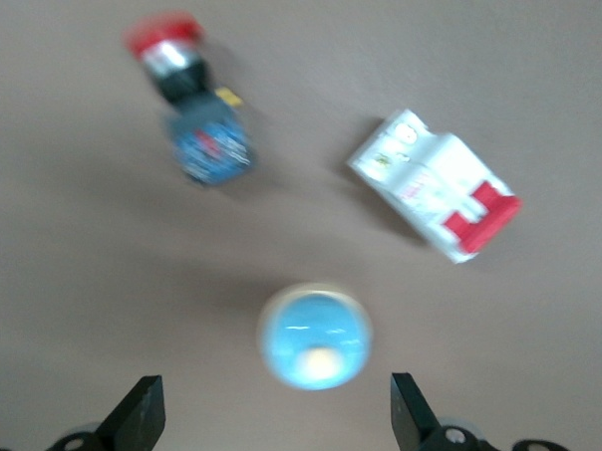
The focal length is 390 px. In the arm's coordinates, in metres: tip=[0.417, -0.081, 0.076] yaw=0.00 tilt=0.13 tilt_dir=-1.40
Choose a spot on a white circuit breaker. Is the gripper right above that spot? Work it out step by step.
White circuit breaker: pixel (427, 174)
Spot straight below the gripper: (279, 325)
Offset right in the picture ~ 0.064 m
Offset up in the picture ~ 0.085 m
Picture right, in the arm's axes = (cos(yaw), sin(yaw)) = (cos(0.00), sin(0.00)) = (1.000, 0.000)
Picture up, in the arm's axes = (-sin(yaw), cos(yaw)) = (0.000, 1.000)
Move = offset right * picture right + offset up * picture up = 0.064 * (1.000, 0.000) + 0.085 * (0.000, 1.000) = (0.064, 0.085) m
Goal = tip + move = (0.417, -0.081) + (0.064, 0.085) = (0.481, 0.004) m
Distance to move = sqrt(0.064**2 + 0.085**2) = 0.106 m
Lined up (within 0.02 m)? 0.106 >= 0.02, so no
